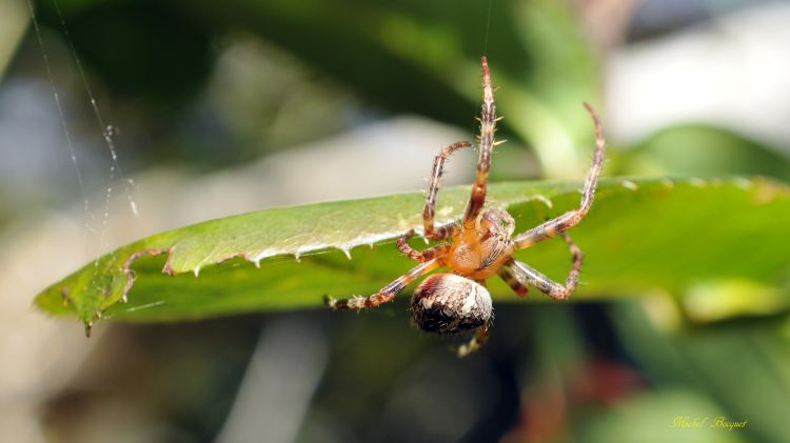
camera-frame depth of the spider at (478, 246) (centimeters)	8
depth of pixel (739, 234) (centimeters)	8
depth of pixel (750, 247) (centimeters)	8
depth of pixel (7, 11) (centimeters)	11
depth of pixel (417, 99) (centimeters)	10
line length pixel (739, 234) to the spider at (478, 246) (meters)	0.02
